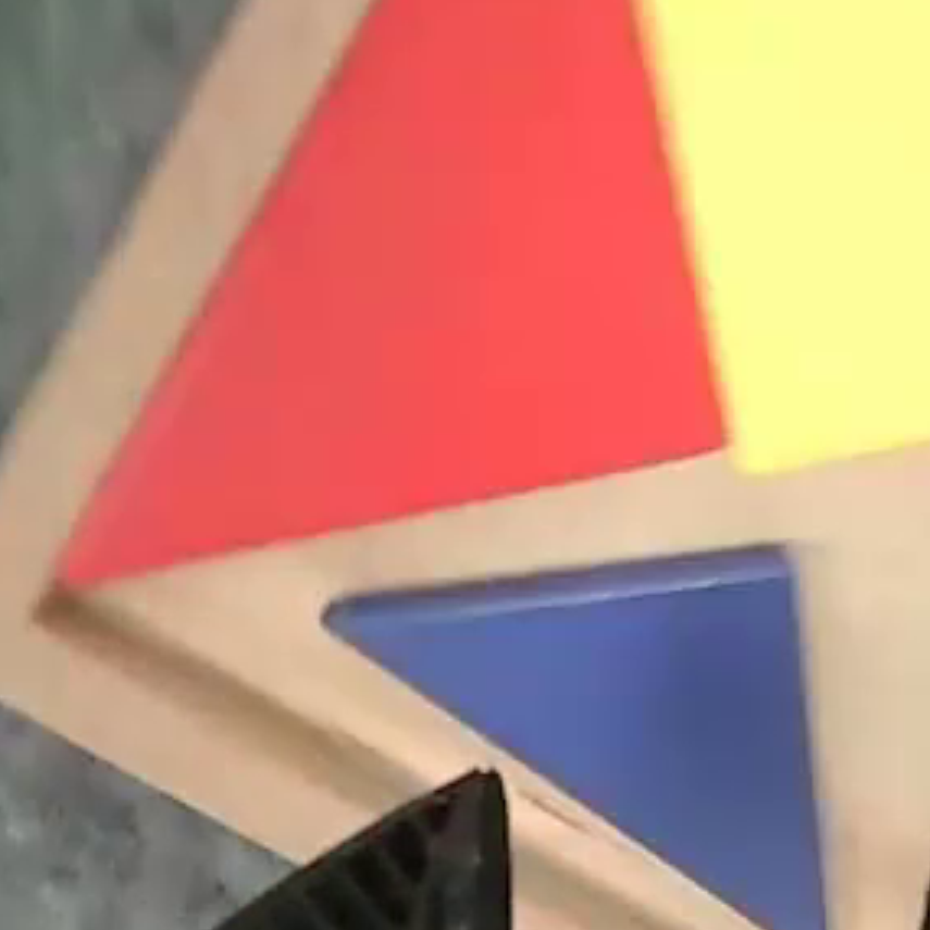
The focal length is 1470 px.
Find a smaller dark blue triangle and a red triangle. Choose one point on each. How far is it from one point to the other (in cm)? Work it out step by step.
Smaller dark blue triangle: pixel (644, 686), depth: about 16.3 cm
Red triangle: pixel (448, 314), depth: about 14.8 cm
Difference across the image: about 4.3 cm
Depth difference = 16.3 - 14.8 = 1.5 cm
Straight-line distance = sqrt(difference across the image^2 + depth difference^2) = sqrt(4.3^2 + 1.5^2) = 4.6 cm
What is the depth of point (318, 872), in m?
0.110
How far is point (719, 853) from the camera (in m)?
0.171
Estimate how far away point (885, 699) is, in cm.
16.6
